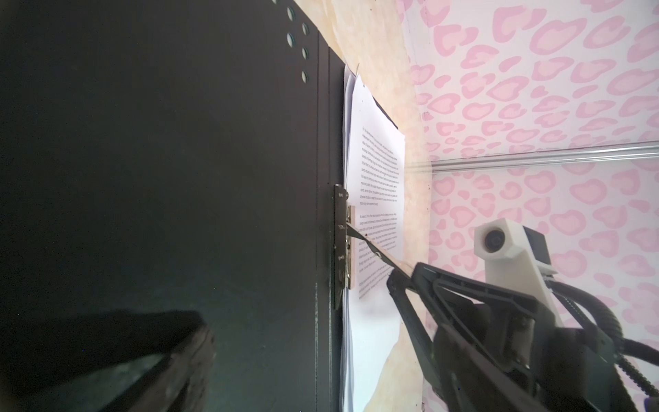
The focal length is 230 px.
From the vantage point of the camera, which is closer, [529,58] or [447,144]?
[529,58]

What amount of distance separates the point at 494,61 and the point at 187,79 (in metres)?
0.619

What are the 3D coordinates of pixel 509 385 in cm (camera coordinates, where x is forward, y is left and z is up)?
(6.3, -5.2, -4.6)

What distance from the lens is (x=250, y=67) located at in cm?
11.6

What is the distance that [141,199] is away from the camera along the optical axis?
76 mm

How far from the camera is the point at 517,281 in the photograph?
0.583ft

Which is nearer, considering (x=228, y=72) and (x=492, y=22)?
(x=228, y=72)

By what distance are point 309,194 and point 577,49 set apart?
63.0cm

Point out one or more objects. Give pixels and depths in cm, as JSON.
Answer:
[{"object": "metal clip", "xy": [342, 242], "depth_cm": 18.9}]

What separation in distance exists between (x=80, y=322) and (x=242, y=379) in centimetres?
7.2

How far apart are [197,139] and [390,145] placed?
300 mm

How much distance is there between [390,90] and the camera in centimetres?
34.7

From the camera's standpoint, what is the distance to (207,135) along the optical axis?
95 mm

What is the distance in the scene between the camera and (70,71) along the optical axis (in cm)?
6.2

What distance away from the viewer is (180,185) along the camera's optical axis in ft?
0.282

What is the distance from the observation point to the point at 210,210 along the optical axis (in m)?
0.096

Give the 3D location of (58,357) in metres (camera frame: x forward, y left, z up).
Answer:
(0.060, 0.069, -0.037)

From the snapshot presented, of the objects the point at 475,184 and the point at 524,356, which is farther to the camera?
the point at 475,184
